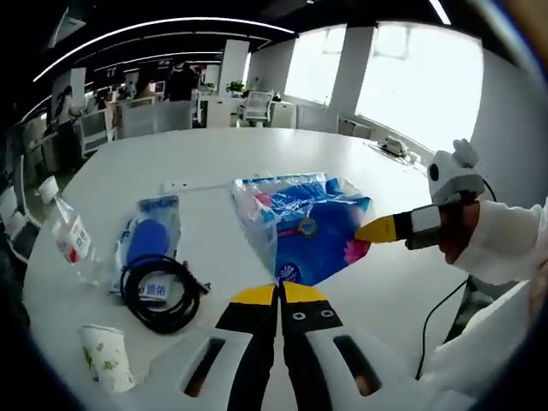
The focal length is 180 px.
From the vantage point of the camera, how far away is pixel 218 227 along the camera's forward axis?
319mm

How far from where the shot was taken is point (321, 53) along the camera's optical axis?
2638 mm

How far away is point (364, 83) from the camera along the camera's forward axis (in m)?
2.085

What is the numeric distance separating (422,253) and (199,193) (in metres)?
0.570

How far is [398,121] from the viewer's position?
71.72 inches

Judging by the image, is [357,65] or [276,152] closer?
[276,152]

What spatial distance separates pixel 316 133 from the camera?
3.712 ft

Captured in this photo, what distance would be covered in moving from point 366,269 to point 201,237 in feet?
0.994

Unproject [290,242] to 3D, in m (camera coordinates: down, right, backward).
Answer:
(0.034, 0.010, -0.154)

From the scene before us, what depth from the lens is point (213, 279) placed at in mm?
233

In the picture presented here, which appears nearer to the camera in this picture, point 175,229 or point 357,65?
point 175,229

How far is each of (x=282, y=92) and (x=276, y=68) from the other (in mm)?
949

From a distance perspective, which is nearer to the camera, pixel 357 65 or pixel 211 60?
pixel 357 65

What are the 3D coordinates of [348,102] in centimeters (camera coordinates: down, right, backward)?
(-163.7, 111.3, -245.2)

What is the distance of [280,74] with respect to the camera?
3971mm

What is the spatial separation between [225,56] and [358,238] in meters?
6.092

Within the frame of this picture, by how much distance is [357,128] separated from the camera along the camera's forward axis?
2019 millimetres

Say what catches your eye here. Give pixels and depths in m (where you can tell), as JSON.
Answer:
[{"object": "blue packet", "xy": [150, 243], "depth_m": 0.236}, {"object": "white strip", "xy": [195, 183], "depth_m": 0.419}, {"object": "open white desk", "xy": [205, 154], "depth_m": 0.573}, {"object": "blue tissue pack", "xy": [304, 224], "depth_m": 0.161}, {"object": "black cable coil", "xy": [161, 288]}]
